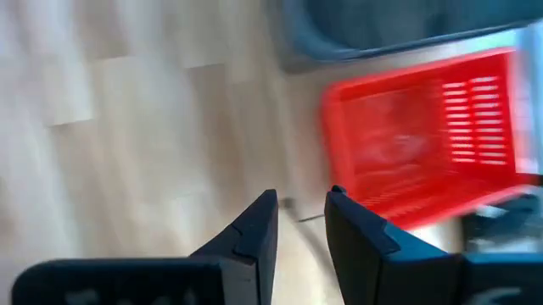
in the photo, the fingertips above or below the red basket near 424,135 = Below.
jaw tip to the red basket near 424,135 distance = 25cm.
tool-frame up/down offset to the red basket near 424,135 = Down 3cm.
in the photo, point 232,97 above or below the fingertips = Above.
